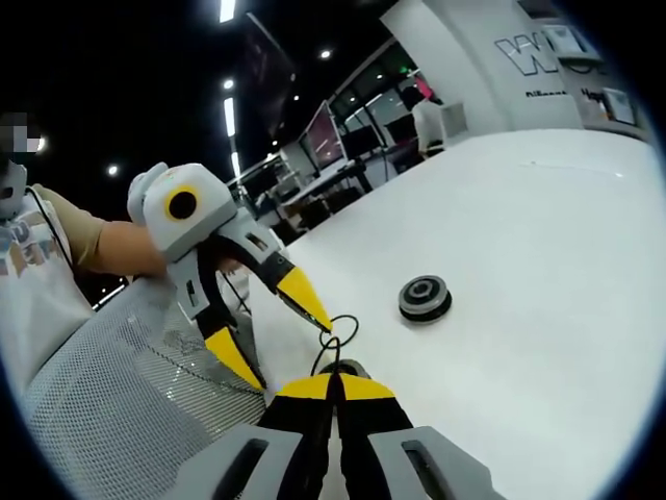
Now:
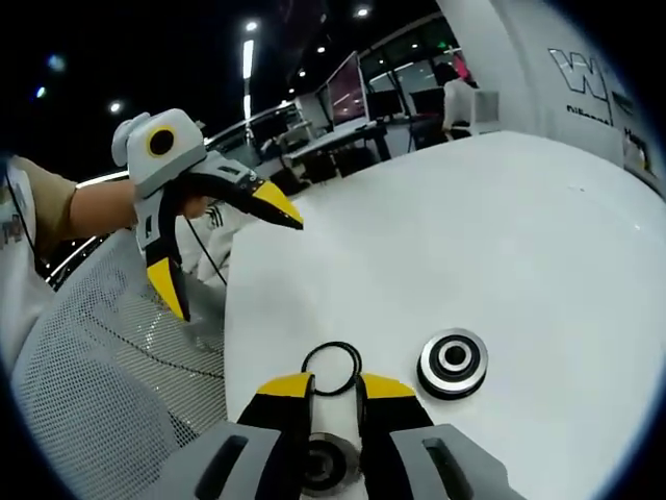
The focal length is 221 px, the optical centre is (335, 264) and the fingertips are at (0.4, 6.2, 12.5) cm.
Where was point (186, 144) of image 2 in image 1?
[211, 204]
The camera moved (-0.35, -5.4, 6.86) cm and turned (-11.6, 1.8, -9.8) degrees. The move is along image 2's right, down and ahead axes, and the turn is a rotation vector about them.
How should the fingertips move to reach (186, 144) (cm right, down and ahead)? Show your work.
In image 1: (211, 204)
Lens distortion: too large to triangulate
Estimated depth ≈ 13.7 cm
Right of the camera ≈ -12.8 cm
Down from the camera ≈ -10.4 cm
Offset = (right, down, depth) - fingertips = (-12.8, -10.4, 13.7) - (0.4, 6.2, 12.5) = (-13.2, -16.6, 1.2) cm
Between the fingers? no
